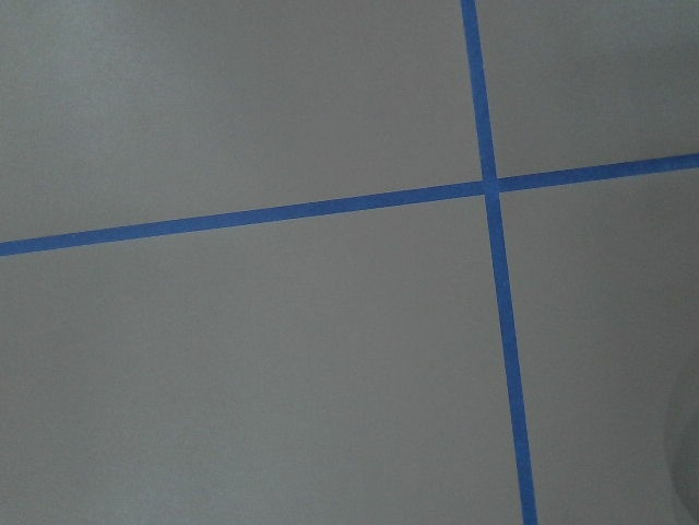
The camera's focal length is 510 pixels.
range to the spot at pixel (327, 415) (mm) = 369
the spot at pixel (398, 423) camera depth (mm) = 366
depth reading for the spot at pixel (99, 286) (mm) = 380
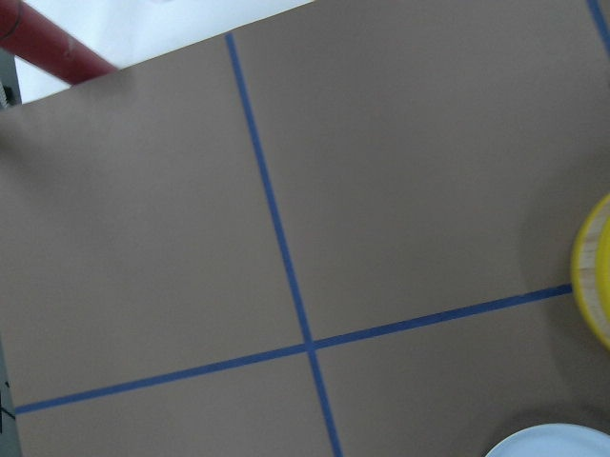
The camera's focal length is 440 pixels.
range to the spot at pixel (578, 162) (mm) = 459
the spot at pixel (107, 270) camera depth (mm) = 546
depth reading for the spot at pixel (451, 195) (mm) = 479
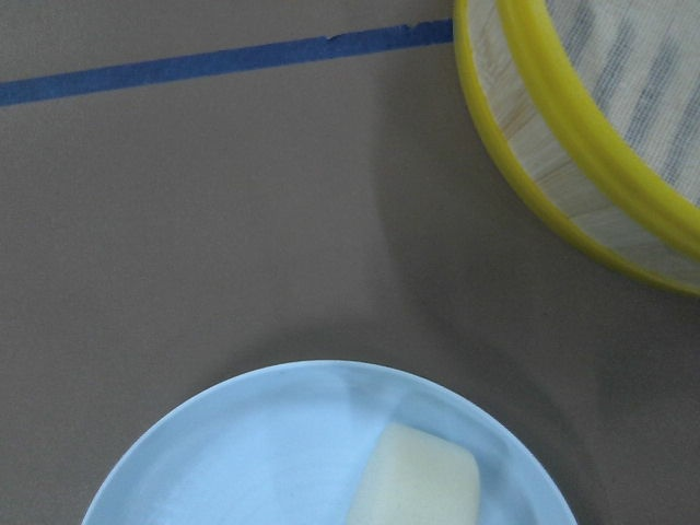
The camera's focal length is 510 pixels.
range to the spot at pixel (690, 420) (mm) = 195
the spot at pixel (433, 409) camera depth (mm) = 183
depth reading for the spot at pixel (65, 94) (mm) = 205
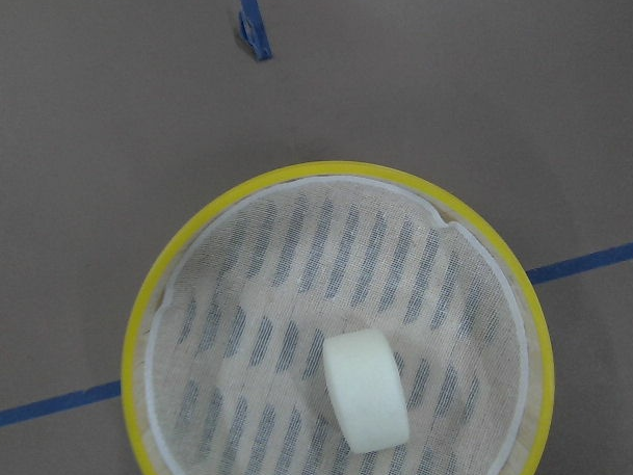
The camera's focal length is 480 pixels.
range to the spot at pixel (498, 129) (mm) = 308
the spot at pixel (43, 300) camera depth (mm) = 309
depth reading for the spot at pixel (125, 460) (mm) = 307
